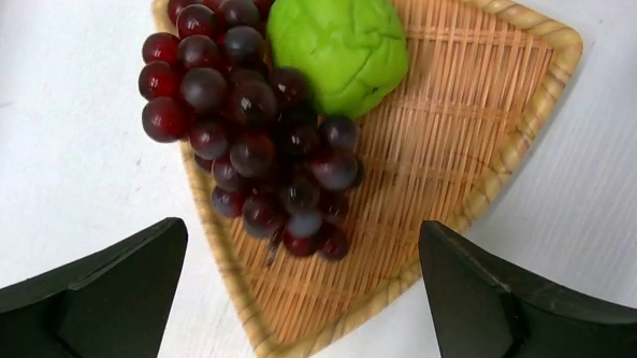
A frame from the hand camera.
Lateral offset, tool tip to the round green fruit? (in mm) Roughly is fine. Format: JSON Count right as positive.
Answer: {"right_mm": 13}
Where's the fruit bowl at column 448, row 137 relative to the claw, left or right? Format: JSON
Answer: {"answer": "right"}
